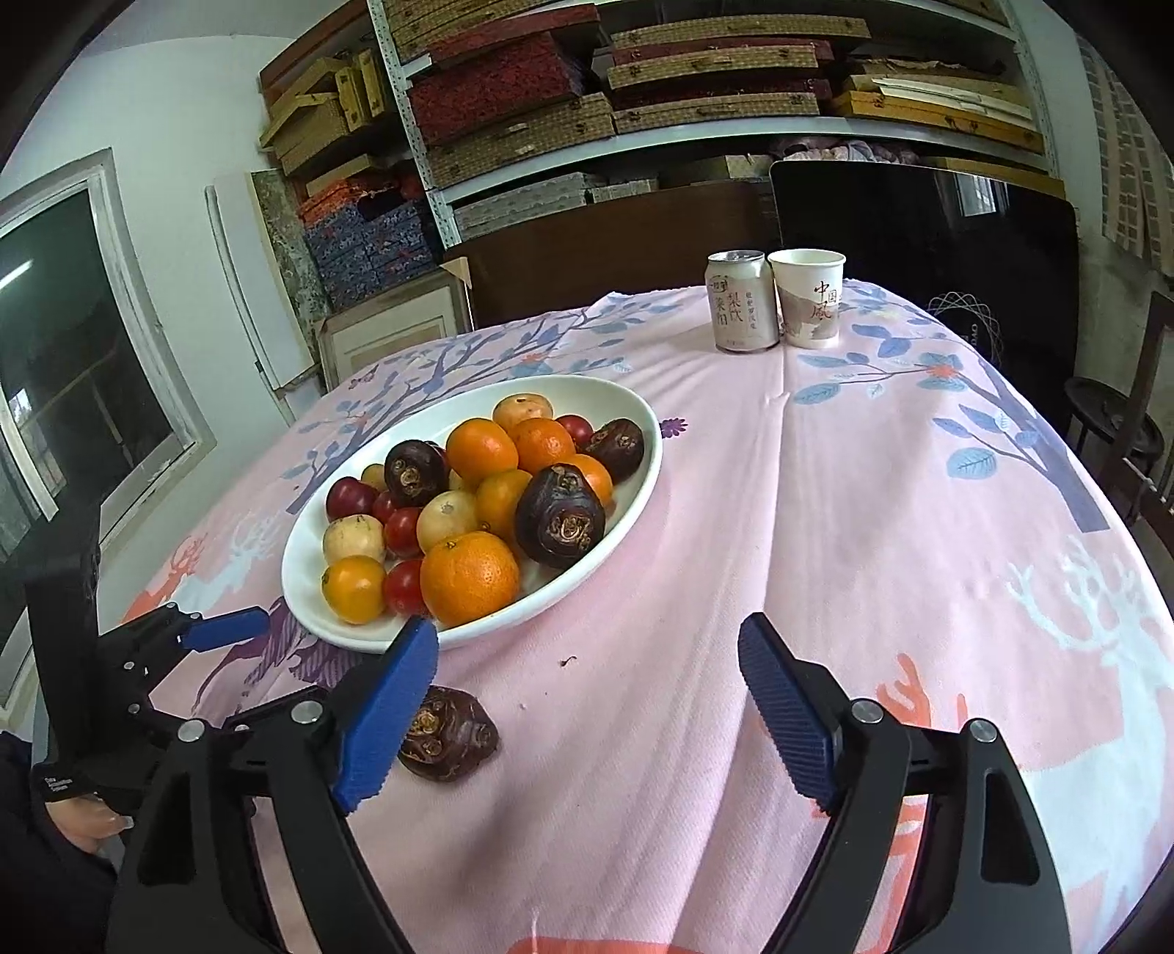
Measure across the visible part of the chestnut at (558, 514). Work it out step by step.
Actual size ≈ 4.1 cm
Endpoints: (521, 548), (590, 488)
Size in pixels = √((590 - 521)² + (548 - 488)²) = 91 px
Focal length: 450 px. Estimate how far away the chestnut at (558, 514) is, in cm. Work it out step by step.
Depth = focal length · actual size / size in pixels = 450 · 4.1 / 91 = 20.3 cm
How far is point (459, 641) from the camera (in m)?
0.170
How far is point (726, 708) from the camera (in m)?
0.147
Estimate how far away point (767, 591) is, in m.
0.183
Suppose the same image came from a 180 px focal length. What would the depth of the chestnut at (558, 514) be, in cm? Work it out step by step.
Depth = focal length · actual size / size in pixels = 180 · 4.1 / 91 = 8.1 cm
